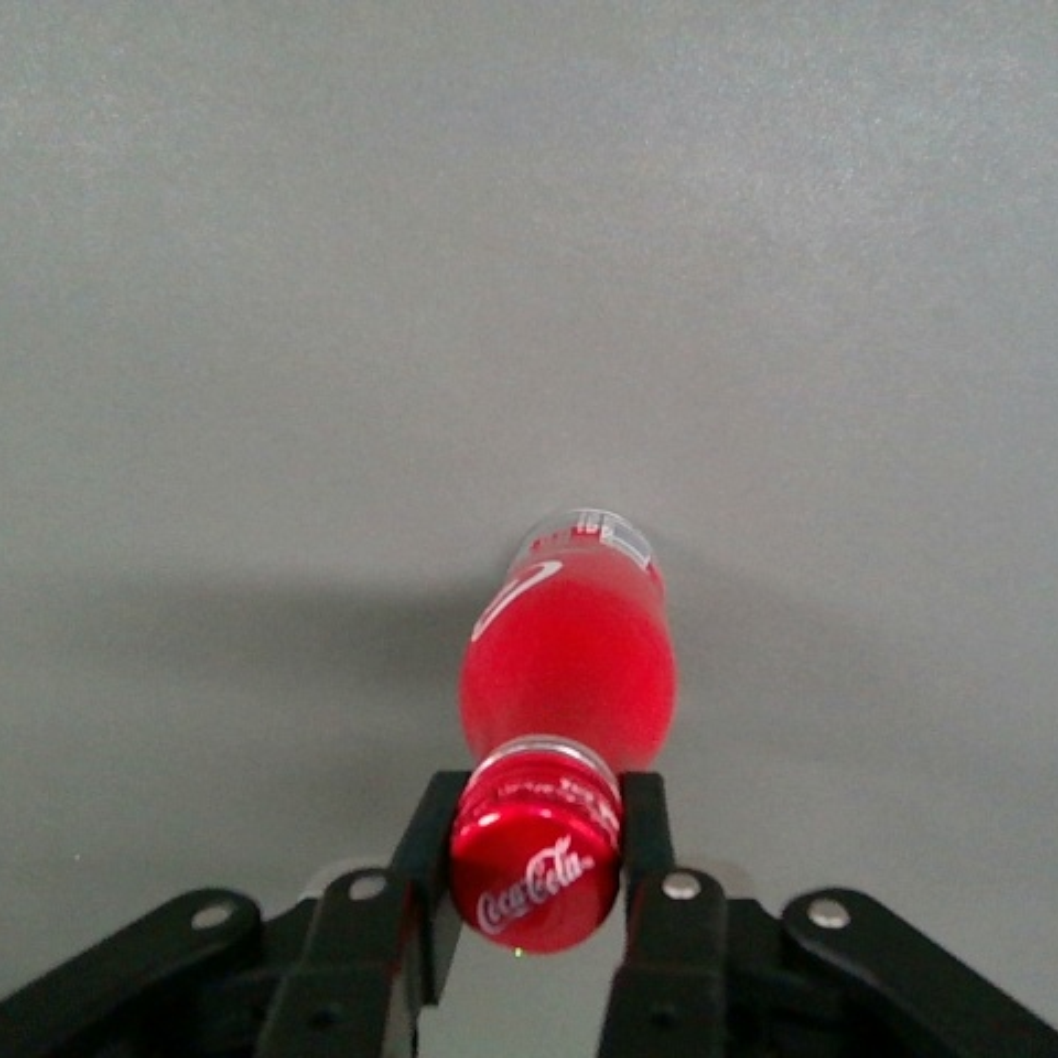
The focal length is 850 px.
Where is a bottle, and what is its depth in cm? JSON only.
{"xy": [569, 660], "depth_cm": 17.0}
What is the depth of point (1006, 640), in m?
0.302
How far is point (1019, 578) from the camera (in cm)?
29.7
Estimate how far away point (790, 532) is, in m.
0.296
